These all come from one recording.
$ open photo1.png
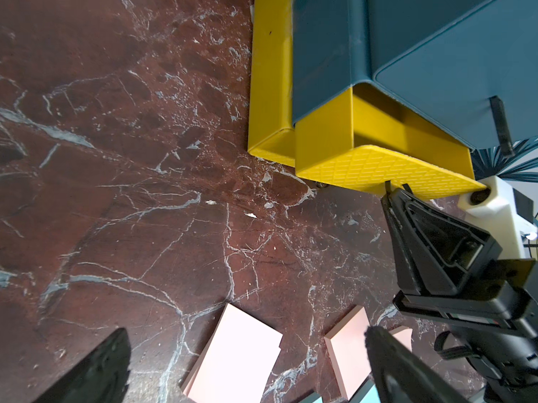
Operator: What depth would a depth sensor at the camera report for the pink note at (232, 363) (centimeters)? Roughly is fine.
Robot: Depth: 23cm.
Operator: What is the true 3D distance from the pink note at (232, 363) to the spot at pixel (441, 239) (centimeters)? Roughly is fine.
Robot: Best guess: 21cm.
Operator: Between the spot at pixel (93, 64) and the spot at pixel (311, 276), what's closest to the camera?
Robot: That's the spot at pixel (93, 64).
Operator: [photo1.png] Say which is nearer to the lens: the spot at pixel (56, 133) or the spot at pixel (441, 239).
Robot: The nearer one is the spot at pixel (56, 133).
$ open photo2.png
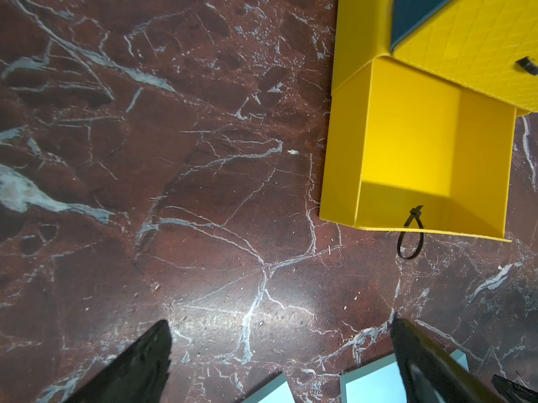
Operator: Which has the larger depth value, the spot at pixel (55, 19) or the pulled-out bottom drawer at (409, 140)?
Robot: My answer is the pulled-out bottom drawer at (409, 140).
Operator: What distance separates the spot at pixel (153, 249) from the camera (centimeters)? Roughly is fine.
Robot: Roughly 18cm.
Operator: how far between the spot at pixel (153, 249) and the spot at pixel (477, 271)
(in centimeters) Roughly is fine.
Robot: Looks like 40cm.
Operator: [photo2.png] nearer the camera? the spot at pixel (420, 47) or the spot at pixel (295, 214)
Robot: The spot at pixel (420, 47) is closer to the camera.
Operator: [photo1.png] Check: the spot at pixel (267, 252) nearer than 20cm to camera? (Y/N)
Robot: N
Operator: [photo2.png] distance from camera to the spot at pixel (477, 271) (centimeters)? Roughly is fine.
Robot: Close to 29cm.
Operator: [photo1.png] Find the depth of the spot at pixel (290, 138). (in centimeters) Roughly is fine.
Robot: Approximately 24cm.
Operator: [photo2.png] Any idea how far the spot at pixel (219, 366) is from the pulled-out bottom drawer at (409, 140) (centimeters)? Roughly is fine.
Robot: Best guess: 29cm.
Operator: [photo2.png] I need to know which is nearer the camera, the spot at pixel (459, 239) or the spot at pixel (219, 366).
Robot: Closer: the spot at pixel (219, 366)
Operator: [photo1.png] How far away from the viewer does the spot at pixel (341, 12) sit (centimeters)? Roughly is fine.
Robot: Roughly 18cm from the viewpoint.
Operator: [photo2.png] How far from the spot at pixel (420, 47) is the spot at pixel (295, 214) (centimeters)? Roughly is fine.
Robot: About 15cm.
